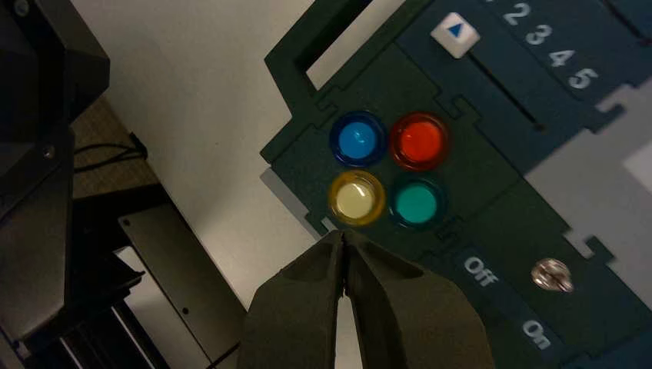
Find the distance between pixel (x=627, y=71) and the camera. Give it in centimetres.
15.5 cm.
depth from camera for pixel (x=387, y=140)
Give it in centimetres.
18.2 cm.
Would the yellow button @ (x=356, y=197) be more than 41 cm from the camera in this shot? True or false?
False.
